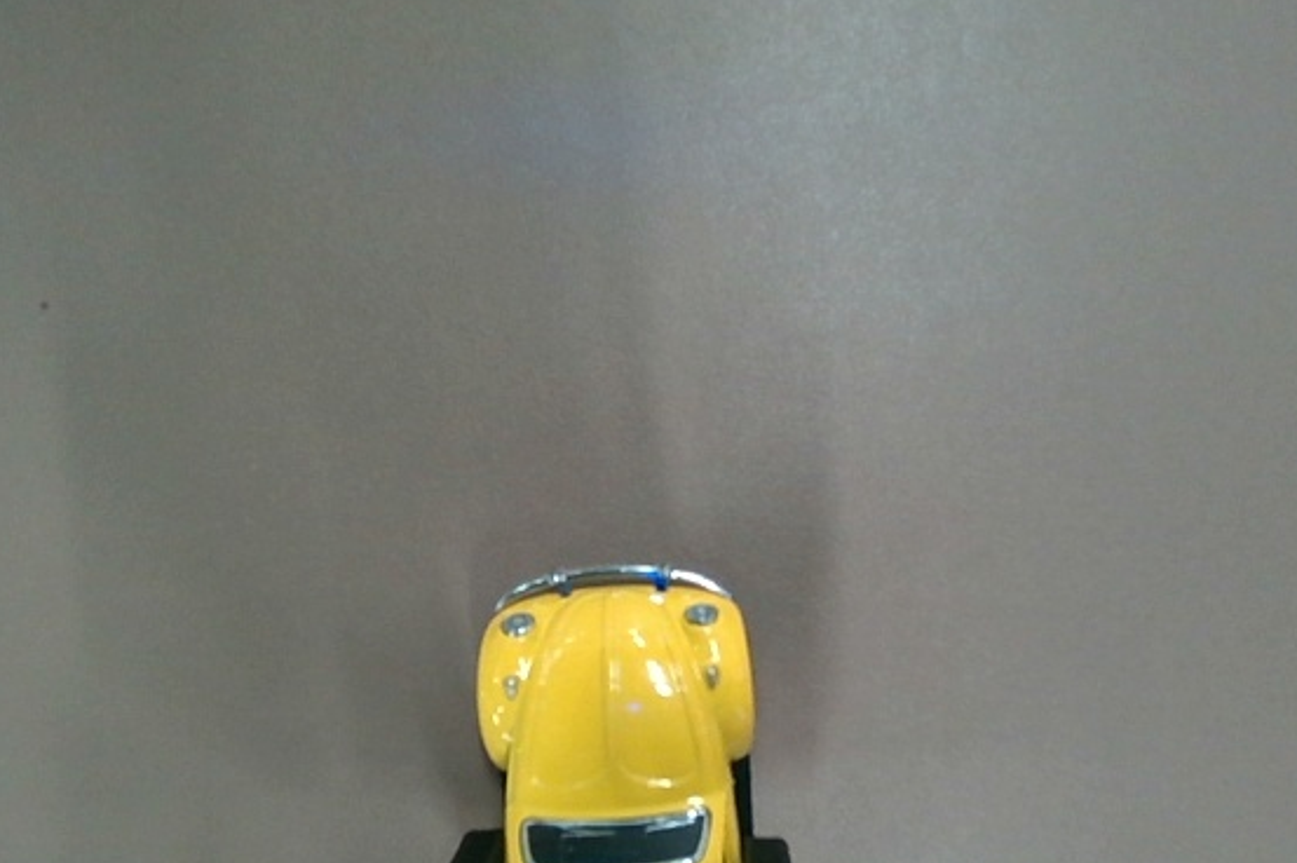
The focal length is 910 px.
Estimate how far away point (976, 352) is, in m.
0.170
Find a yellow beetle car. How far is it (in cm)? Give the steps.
Location: (615, 671)
Edge pixels: (505, 840), (739, 840)
Size in the image = 739 − 505 = 234 px
Actual size ≈ 3.6 cm
Depth = focal length × actual size / size in the image = 910 × 3.6 / 234 = 14.0 cm
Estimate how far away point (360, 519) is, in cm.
17.0
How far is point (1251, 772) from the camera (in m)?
0.175
